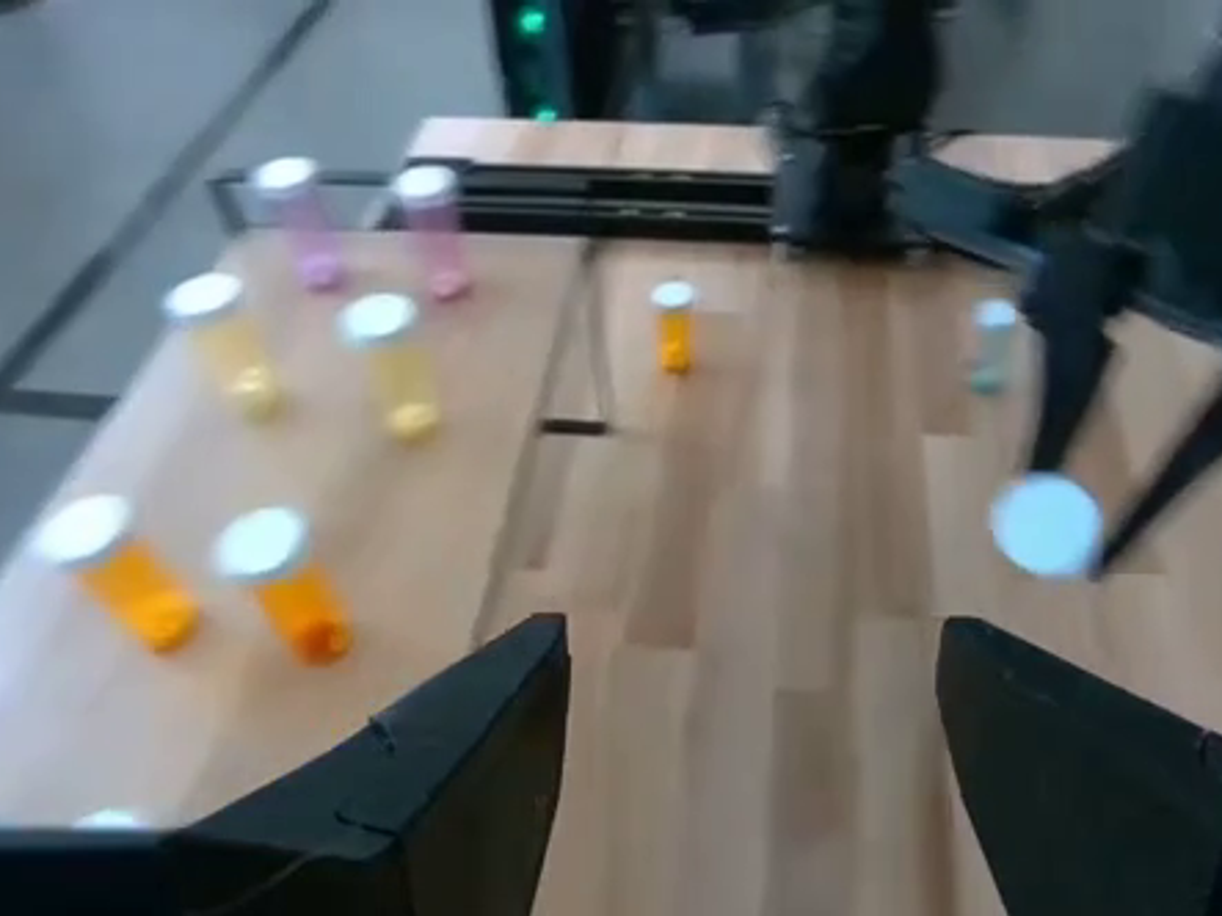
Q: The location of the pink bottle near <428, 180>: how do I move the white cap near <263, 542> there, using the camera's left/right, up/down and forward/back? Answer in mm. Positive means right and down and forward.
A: (14, -161, 131)
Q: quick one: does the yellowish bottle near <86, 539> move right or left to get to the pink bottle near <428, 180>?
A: right
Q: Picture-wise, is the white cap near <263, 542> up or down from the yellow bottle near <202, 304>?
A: down
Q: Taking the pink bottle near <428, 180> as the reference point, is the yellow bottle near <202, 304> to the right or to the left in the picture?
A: left
